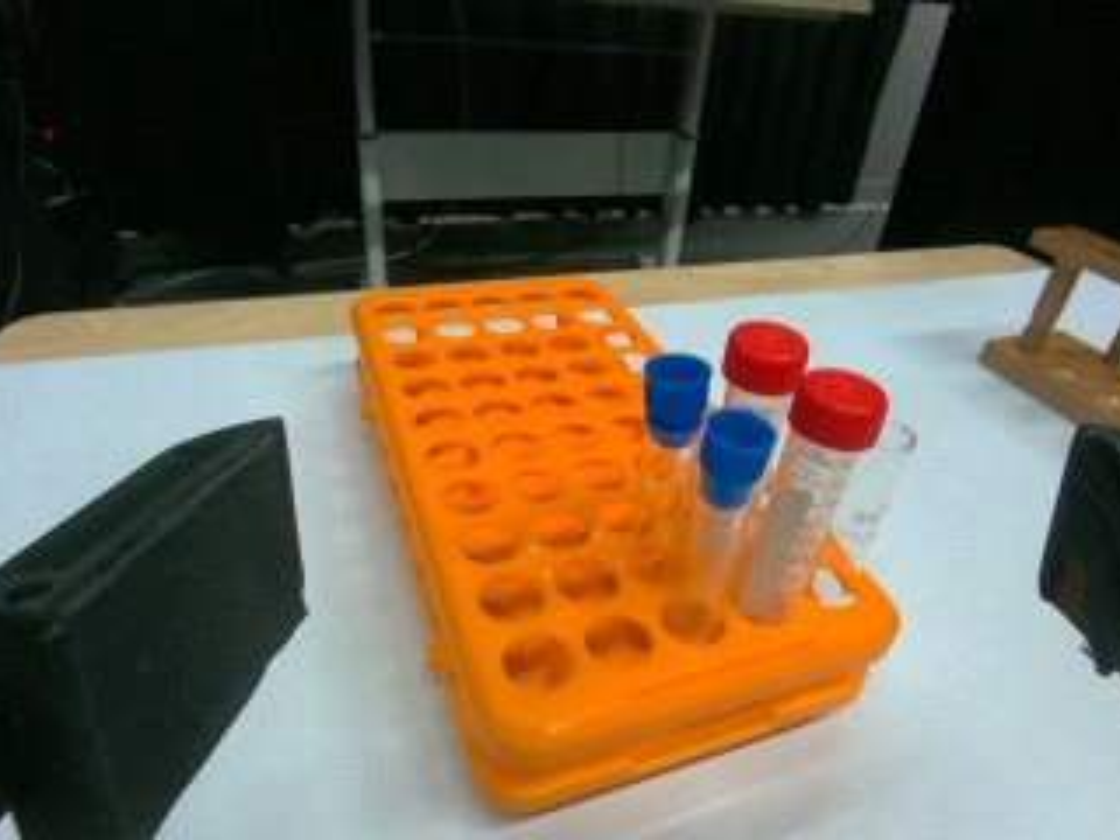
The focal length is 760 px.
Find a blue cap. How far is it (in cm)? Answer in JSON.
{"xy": [677, 376], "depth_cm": 18.8}
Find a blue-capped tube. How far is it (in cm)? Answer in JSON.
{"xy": [740, 435], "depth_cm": 18.2}
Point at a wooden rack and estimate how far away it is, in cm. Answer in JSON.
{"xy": [1076, 376], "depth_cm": 43.6}
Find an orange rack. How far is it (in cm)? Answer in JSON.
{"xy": [498, 369], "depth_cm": 31.0}
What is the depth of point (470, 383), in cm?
30.5
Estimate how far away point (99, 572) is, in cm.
6.1
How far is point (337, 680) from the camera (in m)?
0.237
